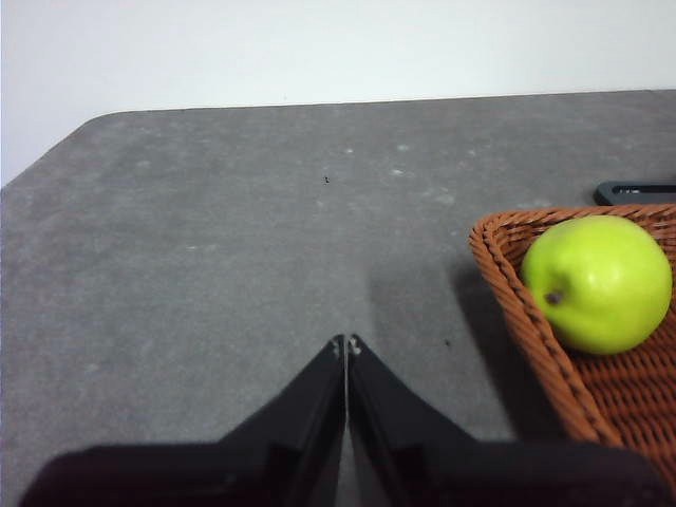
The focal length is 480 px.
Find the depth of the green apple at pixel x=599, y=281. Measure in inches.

It's about 9.0 in away.

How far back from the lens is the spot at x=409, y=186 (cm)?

I'd estimate 49.0 cm.

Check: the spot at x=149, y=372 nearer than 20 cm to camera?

no

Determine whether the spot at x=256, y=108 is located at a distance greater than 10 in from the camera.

yes

